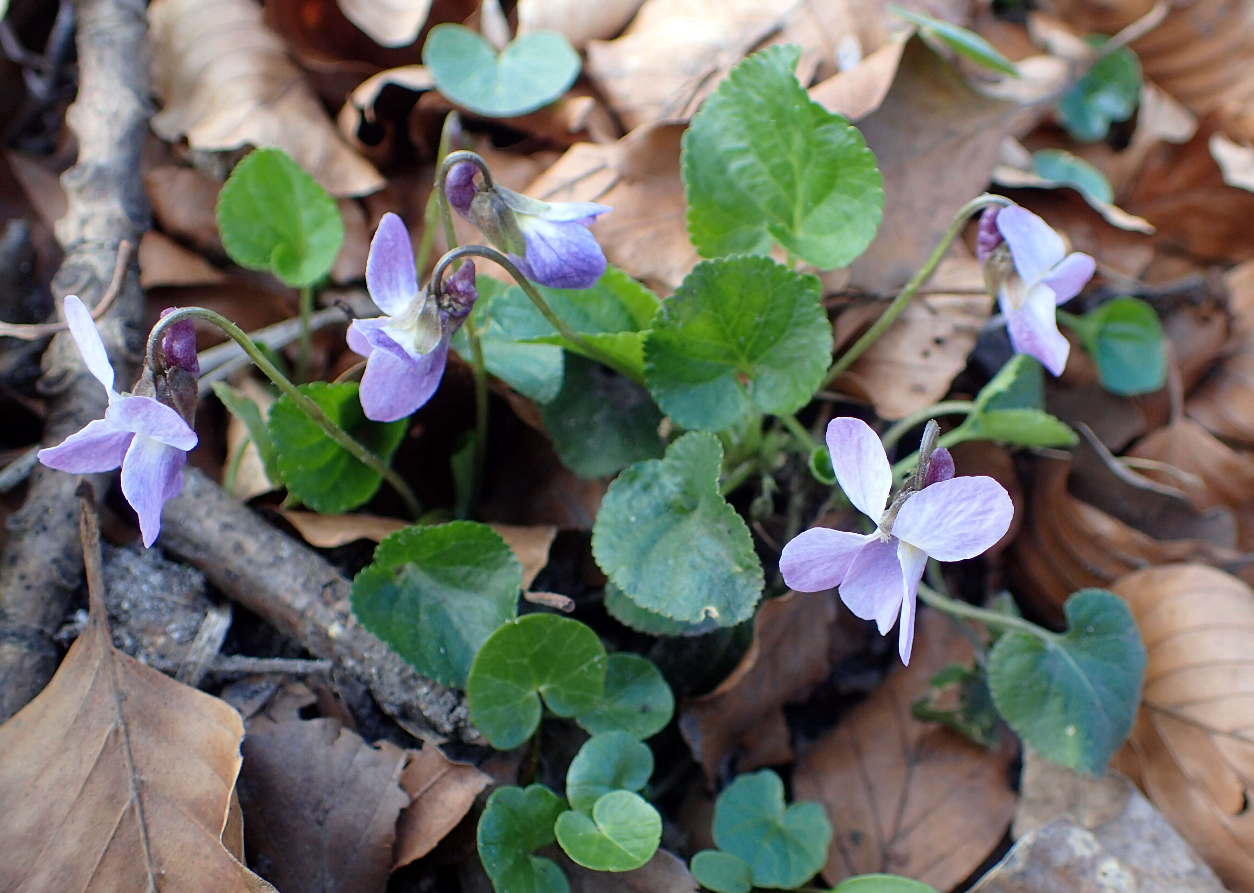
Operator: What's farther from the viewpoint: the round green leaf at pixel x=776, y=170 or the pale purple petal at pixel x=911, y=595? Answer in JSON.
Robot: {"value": "round green leaf"}
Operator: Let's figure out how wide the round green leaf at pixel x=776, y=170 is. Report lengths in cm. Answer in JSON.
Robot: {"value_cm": 2.0}
